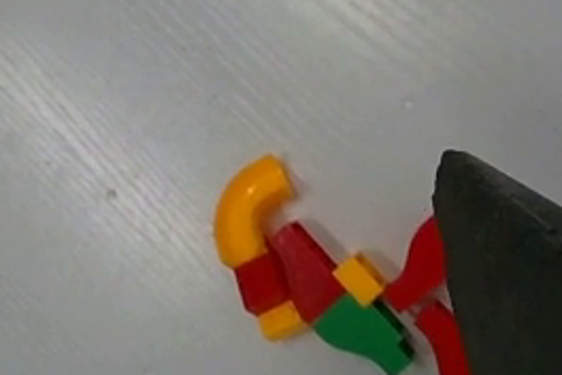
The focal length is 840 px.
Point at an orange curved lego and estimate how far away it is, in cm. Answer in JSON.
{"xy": [258, 188], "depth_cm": 31.0}
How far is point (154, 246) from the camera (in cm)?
33.2
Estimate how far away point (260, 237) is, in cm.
30.5
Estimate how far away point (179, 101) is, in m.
0.334
